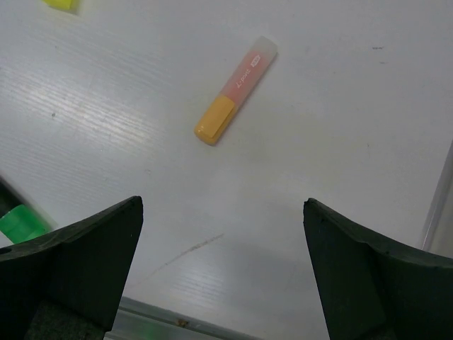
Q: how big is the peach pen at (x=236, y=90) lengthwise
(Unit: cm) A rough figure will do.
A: 12 cm
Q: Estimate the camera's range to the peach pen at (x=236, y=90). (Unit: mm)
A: 265 mm
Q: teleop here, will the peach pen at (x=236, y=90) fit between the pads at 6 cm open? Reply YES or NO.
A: YES
